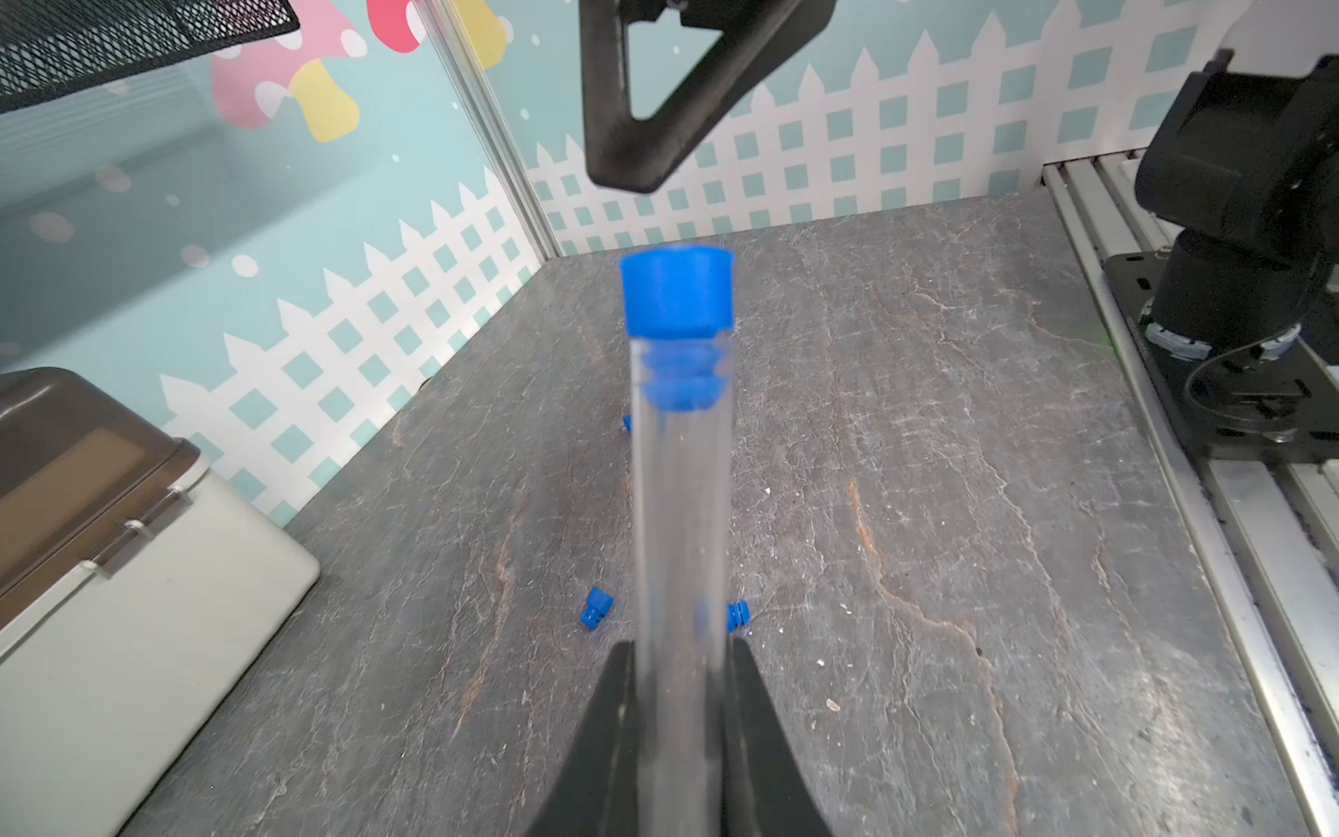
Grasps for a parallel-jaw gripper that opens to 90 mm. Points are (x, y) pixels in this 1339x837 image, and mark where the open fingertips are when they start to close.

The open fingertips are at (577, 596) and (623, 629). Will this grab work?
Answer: Yes

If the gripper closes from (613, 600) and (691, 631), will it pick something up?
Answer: No

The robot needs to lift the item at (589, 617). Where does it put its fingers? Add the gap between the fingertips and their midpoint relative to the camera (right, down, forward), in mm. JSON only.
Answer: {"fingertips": [[580, 602], [616, 626]], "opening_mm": 34, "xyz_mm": [-51, 124, 299]}

